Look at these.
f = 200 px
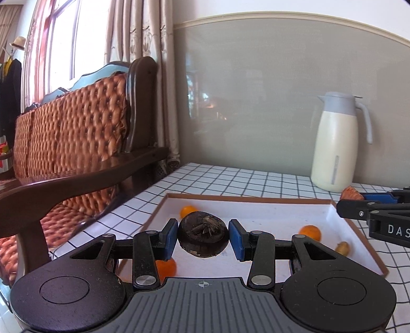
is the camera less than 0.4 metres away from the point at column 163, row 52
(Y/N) N
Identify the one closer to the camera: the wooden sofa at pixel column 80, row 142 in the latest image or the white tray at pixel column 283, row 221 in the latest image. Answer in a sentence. Between the wooden sofa at pixel column 80, row 142 in the latest image and the white tray at pixel column 283, row 221 in the latest image, the one that comes first in depth is the white tray.
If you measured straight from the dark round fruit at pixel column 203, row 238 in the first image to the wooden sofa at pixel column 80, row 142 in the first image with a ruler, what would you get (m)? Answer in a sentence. The Euclidean distance from the dark round fruit at pixel column 203, row 238 in the first image to the wooden sofa at pixel column 80, row 142 in the first image measures 0.746 metres.
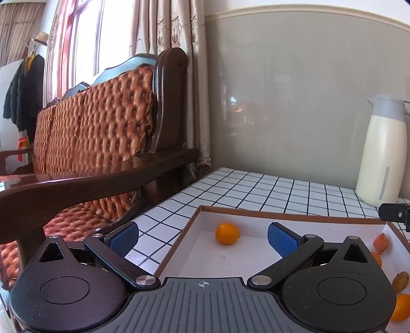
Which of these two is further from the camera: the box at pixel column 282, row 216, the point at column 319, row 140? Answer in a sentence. Of the box at pixel column 282, row 216 and the point at column 319, row 140, the one sitting further away is the point at column 319, row 140.
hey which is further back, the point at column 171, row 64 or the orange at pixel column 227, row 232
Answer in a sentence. In terms of distance to the camera, between the point at column 171, row 64 and the orange at pixel column 227, row 232 the larger belongs to the point at column 171, row 64.
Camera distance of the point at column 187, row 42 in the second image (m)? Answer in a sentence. The point at column 187, row 42 in the second image has a depth from the camera of 0.575 metres.
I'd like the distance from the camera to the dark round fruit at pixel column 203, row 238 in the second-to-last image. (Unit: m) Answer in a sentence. From where the picture was taken, the dark round fruit at pixel column 203, row 238 in the second-to-last image is about 0.128 metres away.
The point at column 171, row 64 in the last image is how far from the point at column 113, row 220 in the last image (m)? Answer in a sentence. The direct distance between the point at column 113, row 220 in the last image and the point at column 171, row 64 in the last image works out to 0.549 metres.
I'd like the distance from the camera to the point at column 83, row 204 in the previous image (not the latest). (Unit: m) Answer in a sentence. The distance from the camera to the point at column 83, row 204 in the previous image (not the latest) comes out to 0.672 metres.
